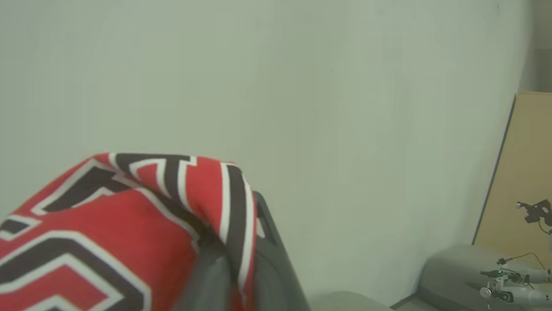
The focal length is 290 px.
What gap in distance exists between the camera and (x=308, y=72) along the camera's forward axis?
1.986 feet

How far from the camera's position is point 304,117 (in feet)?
2.018

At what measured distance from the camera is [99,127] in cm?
37.9

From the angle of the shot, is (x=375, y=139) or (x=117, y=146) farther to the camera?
(x=375, y=139)

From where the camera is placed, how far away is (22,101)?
1.049ft

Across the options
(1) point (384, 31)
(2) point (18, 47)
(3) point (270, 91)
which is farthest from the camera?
(1) point (384, 31)

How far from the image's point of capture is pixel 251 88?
20.74 inches

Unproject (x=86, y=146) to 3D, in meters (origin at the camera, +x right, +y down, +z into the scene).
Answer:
(-0.254, -0.014, 0.372)

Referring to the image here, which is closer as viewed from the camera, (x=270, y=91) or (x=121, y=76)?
(x=121, y=76)

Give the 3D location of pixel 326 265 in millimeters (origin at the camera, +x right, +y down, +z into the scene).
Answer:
(141, 306, 783)

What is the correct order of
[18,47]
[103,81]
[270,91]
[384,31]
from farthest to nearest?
[384,31]
[270,91]
[103,81]
[18,47]

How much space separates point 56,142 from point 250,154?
0.305 meters

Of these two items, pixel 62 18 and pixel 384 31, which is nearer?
pixel 62 18

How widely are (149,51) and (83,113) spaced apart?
0.122m

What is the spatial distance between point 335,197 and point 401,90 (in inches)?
14.91

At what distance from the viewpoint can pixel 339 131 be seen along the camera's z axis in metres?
0.694

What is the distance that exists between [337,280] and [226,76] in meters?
0.658

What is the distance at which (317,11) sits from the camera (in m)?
0.587

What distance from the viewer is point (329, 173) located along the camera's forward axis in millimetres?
701

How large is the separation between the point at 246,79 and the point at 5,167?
36.7cm

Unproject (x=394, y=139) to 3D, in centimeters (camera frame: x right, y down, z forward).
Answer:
(35.3, -4.7, 90.2)

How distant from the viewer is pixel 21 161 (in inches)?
12.87

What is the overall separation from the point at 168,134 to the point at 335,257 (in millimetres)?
592
